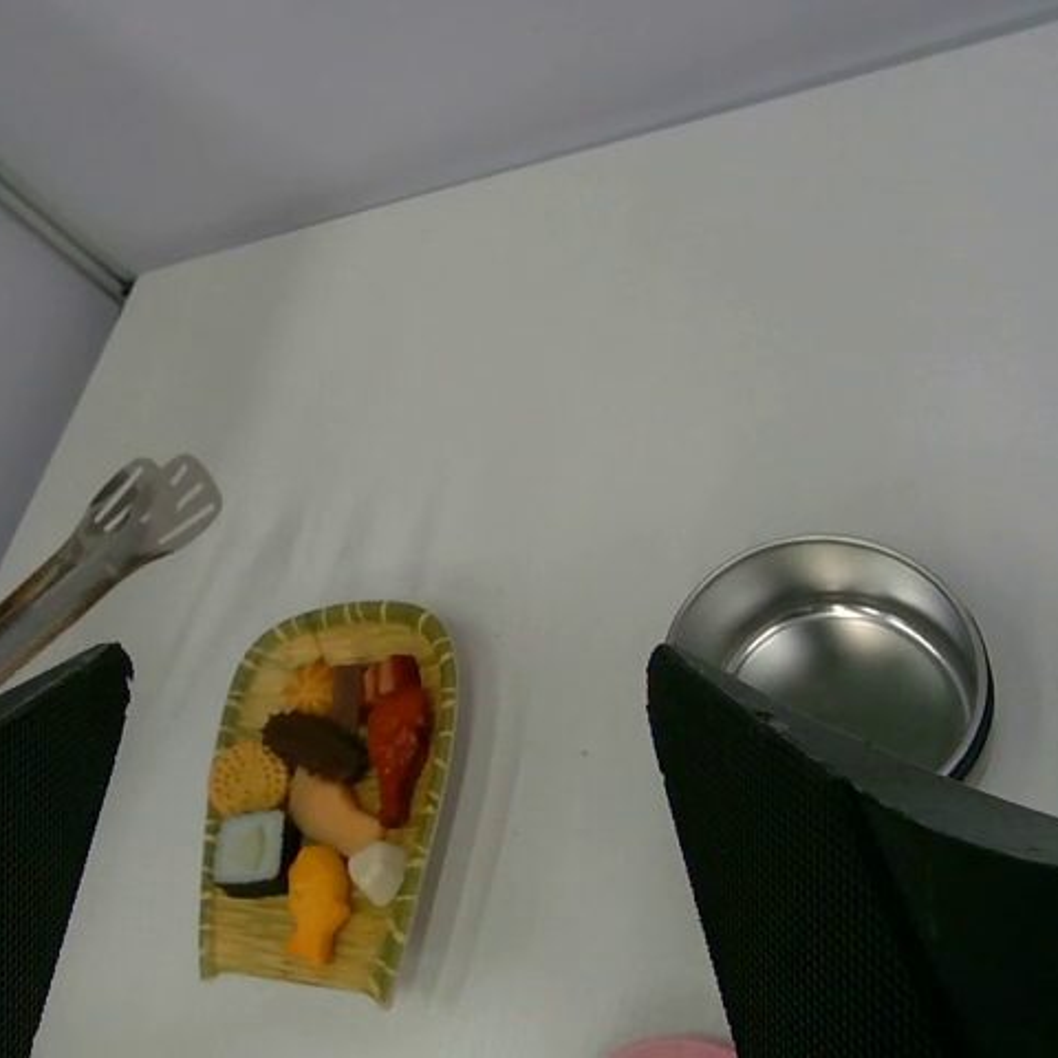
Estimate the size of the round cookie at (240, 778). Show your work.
Physical size: about 4.6 cm
Endpoints: (210, 778), (287, 778)
Size in the image = 287 - 210 = 77 px
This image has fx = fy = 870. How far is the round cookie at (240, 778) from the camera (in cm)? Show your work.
Depth = focal length * physical size / size in the image = 870 * 4.6 / 77 = 52.0 cm
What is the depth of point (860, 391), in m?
0.442
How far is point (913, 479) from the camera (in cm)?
40.7
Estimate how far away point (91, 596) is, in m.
0.423
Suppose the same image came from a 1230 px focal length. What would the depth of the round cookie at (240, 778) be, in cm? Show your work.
Depth = focal length * physical size / size in the image = 1230 * 4.6 / 77 = 73.5 cm
